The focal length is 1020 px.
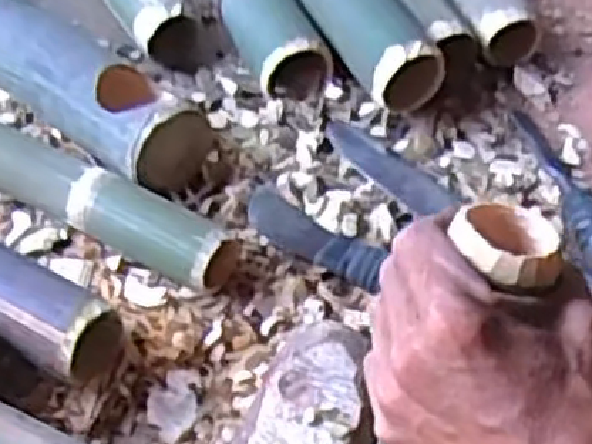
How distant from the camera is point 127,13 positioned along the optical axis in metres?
0.828

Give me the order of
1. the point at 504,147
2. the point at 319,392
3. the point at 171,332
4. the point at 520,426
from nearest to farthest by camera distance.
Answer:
the point at 520,426, the point at 319,392, the point at 171,332, the point at 504,147

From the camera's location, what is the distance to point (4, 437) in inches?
19.62

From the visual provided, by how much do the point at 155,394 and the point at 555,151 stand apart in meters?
0.358

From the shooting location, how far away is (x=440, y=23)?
0.789 m

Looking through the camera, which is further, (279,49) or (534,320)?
(279,49)

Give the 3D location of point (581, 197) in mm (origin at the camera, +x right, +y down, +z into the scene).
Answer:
(197, -17, 708)

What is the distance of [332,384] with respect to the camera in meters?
0.578

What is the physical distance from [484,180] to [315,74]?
0.157m

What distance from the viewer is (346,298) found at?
680mm

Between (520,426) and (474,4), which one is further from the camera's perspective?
(474,4)

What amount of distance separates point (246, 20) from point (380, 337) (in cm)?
48.5

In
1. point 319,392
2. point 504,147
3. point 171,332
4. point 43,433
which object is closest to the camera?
point 43,433

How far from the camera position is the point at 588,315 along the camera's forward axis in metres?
0.357

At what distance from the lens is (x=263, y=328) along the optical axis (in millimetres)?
667

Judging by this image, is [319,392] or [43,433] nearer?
[43,433]

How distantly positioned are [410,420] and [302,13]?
20.02 inches

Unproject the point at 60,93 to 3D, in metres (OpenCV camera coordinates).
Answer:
(-0.170, -0.093, 0.729)

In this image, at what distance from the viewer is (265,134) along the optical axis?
0.785 meters

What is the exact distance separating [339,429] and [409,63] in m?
0.295

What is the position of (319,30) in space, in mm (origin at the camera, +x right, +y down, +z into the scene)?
(18, -151, 800)

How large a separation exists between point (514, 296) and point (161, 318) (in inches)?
13.59

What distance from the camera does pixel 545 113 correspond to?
2.623 ft
